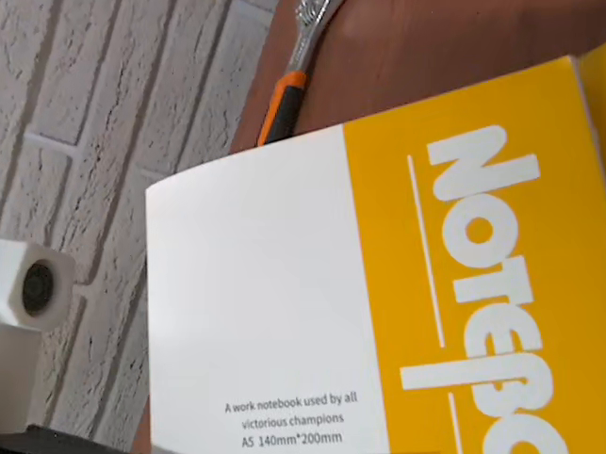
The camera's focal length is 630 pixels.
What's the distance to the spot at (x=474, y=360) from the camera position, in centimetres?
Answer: 18.4
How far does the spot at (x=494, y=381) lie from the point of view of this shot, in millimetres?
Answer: 181
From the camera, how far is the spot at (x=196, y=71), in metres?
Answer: 0.549
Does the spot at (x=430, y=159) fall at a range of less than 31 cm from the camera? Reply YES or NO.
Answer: YES.
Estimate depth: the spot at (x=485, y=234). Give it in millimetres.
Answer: 189
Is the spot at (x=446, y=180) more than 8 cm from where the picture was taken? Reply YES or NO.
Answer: YES.
